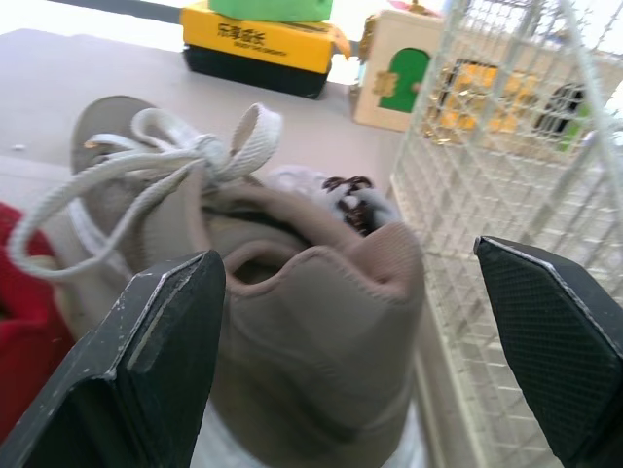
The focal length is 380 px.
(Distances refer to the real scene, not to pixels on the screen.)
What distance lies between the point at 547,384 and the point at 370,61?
0.426 meters

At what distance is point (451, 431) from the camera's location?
0.171 m

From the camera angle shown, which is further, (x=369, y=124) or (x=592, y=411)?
(x=369, y=124)

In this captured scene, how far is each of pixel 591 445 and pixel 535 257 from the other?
34 mm

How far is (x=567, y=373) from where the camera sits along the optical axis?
0.066 meters

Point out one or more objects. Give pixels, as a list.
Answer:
- taupe shoe (311,323)

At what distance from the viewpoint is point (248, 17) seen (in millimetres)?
456

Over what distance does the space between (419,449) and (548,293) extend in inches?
4.59

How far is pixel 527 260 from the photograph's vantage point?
0.079m

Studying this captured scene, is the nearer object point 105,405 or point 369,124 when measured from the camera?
point 105,405

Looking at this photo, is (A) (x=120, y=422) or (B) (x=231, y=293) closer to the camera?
(A) (x=120, y=422)

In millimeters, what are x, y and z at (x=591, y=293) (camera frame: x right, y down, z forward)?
(49, 11, 67)

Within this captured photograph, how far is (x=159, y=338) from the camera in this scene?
0.204ft

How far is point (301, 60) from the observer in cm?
47.5

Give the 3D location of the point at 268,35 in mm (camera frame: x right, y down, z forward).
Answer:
(-57, -240, 466)

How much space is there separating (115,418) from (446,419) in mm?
161

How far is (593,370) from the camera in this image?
0.061m

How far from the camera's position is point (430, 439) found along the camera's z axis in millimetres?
165
